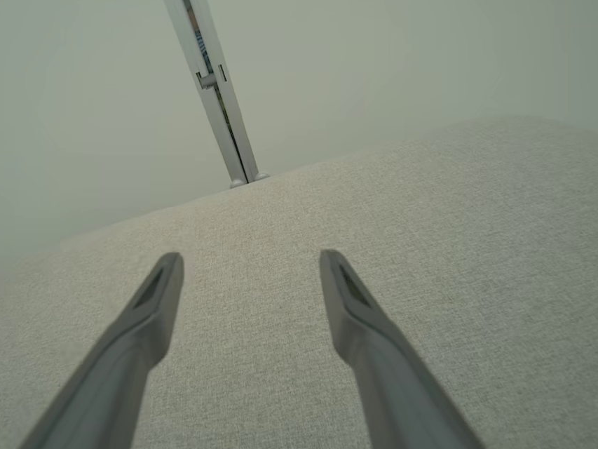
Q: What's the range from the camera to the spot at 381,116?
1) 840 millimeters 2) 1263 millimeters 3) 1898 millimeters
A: 1
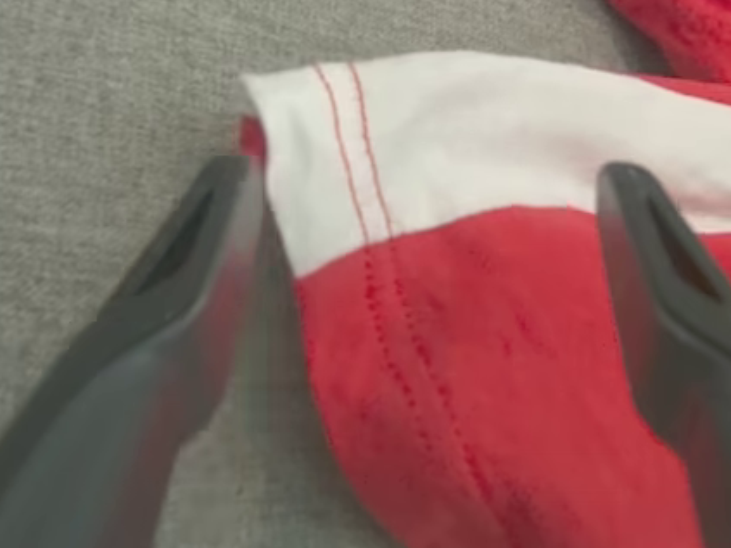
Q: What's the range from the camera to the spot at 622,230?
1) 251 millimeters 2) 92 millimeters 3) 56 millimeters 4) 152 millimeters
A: 2
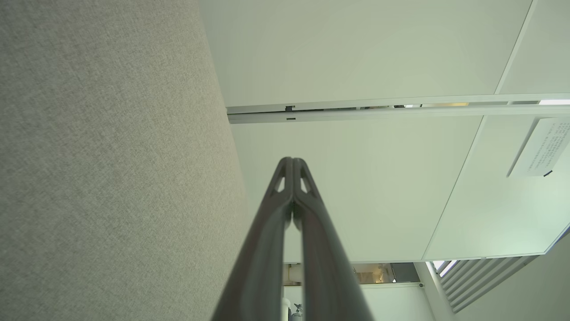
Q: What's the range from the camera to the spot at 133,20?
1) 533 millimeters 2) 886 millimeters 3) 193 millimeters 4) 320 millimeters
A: 3
